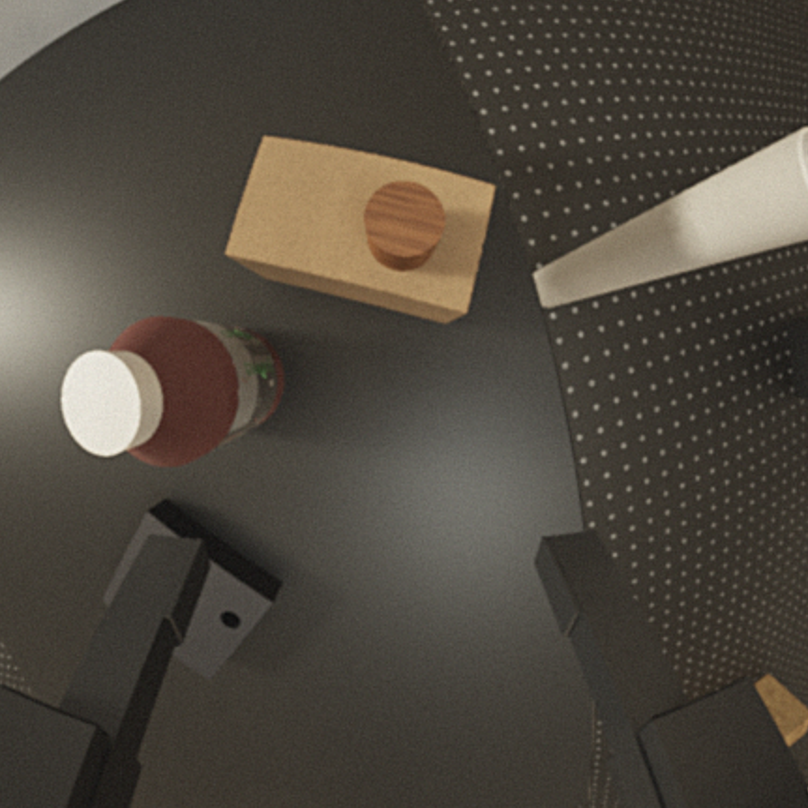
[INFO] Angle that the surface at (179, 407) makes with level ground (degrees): 58 deg
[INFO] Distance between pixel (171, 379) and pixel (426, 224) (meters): 0.09 m
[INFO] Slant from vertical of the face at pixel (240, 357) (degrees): 0 deg
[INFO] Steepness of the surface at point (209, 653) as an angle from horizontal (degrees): 0 deg
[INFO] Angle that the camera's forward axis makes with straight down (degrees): 7 deg
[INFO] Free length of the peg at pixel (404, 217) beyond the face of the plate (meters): 0.03 m
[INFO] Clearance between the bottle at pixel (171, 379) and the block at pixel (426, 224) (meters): 0.03 m
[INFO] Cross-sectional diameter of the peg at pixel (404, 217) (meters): 0.03 m
